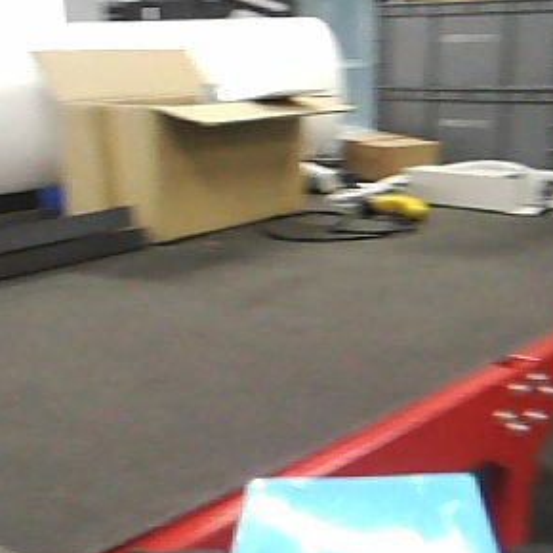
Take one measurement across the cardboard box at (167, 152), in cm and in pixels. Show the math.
True size ≈ 34.3 cm
Edges: (143, 228), (196, 67)
Size in pixels = sqrt((196 - 143)^2 + (228 - 67)^2) = 169 px
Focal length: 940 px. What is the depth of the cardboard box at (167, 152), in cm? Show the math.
Depth = focal length * true size / size in pixels = 940 * 34.3 / 169 = 190.8 cm
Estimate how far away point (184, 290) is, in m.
1.466
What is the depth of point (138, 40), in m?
1.661
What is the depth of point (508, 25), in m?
2.318
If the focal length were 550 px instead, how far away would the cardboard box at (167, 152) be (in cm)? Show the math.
Depth = focal length * true size / size in pixels = 550 * 34.3 / 169 = 111.6 cm
